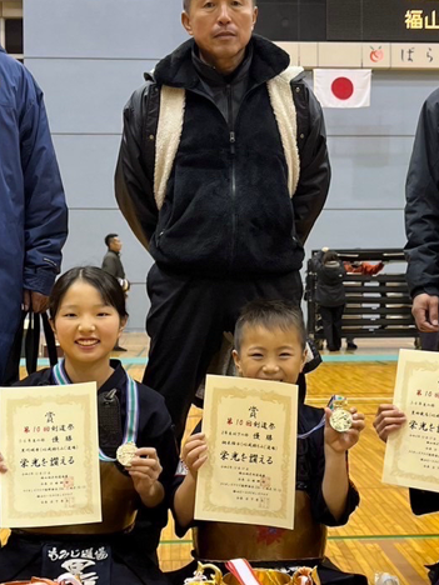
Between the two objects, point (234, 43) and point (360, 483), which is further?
point (360, 483)

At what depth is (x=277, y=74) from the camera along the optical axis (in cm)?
245

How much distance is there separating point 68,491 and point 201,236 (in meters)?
0.71

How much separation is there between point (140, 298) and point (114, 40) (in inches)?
129

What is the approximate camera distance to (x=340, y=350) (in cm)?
1035

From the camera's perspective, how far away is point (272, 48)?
8.14ft

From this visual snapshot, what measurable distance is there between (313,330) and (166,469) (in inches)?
315

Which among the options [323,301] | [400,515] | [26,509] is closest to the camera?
[26,509]

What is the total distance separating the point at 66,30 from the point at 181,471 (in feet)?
33.3

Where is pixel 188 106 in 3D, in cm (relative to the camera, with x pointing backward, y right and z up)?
(-245, -8, 49)

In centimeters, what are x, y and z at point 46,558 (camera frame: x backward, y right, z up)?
(-224, -42, -65)

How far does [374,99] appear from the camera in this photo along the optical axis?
37.6 ft

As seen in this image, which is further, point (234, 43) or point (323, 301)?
point (323, 301)

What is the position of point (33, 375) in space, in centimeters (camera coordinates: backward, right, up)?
(-245, -49, -22)

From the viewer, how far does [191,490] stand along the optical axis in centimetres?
217

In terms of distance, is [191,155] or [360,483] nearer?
[191,155]

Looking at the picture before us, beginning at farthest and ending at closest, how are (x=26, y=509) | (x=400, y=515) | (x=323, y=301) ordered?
(x=323, y=301) > (x=400, y=515) > (x=26, y=509)

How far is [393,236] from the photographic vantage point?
11827 mm

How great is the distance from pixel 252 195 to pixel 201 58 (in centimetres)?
42

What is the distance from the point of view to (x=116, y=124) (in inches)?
454

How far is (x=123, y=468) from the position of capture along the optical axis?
2217mm

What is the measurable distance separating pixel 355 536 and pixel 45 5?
968 centimetres

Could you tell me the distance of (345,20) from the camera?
10613 mm
